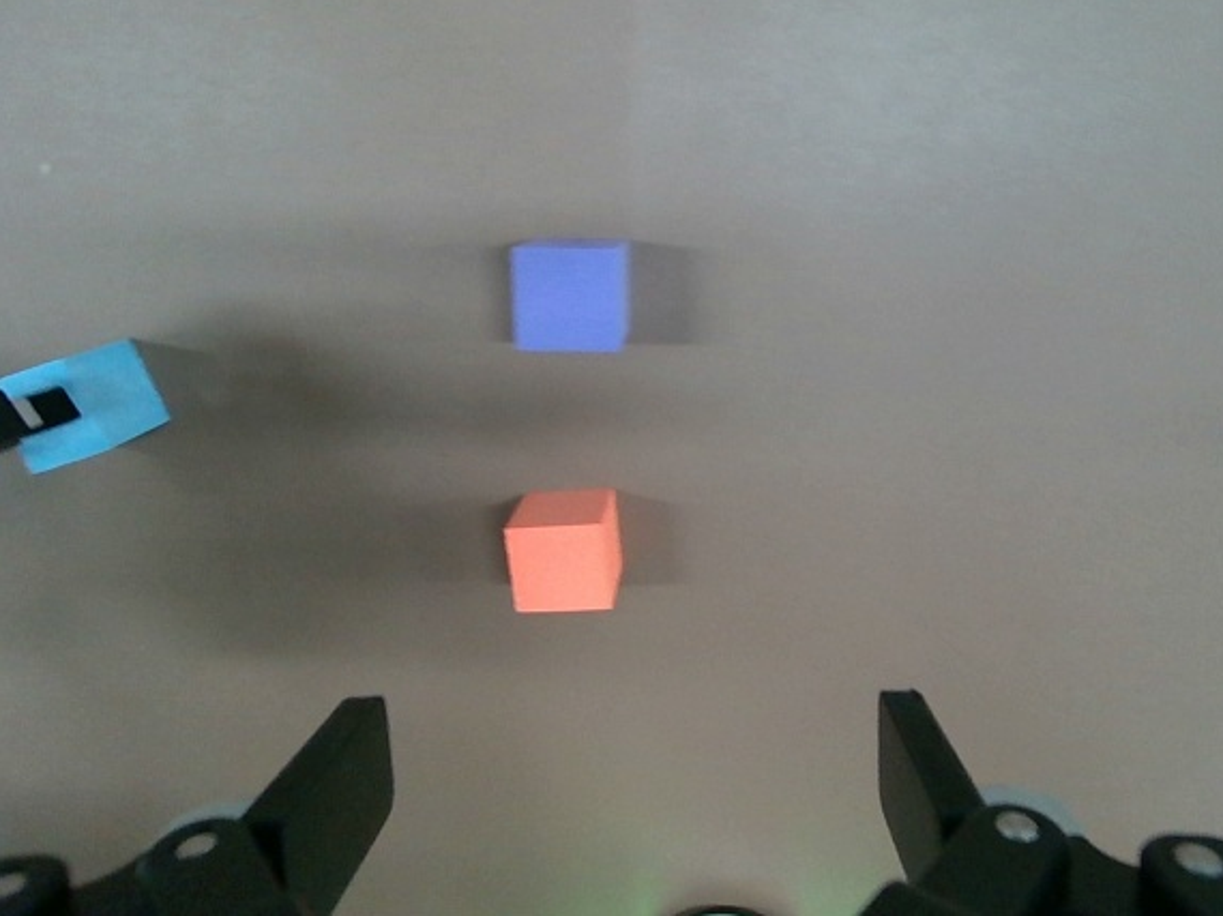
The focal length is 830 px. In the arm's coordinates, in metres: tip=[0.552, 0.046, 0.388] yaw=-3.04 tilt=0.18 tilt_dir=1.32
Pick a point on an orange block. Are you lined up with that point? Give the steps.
Orange block: pixel (563, 541)
Going straight down, the gripper lands at: (703, 329)
Error right in the picture ≈ -0.086 m
Error up in the picture ≈ -0.126 m
Picture right, in the arm's axes = (cos(yaw), sin(yaw)) = (cos(-3.04), sin(-3.04)) = (-0.995, -0.101)
Picture up, in the arm's axes = (-sin(yaw), cos(yaw)) = (0.101, -0.995)
Move = error right × picture right + error up × picture up = -0.086 × (-0.995, -0.101) + (-0.126) × (0.101, -0.995) = (0.073, 0.134) m
New position = tip + move = (0.552, 0.046) + (0.073, 0.134) = (0.625, 0.180) m
Length of the move = √(0.073² + 0.134²) = 0.153 m
Lined up (within 0.02 m)? 0.153 ≥ 0.02, so no
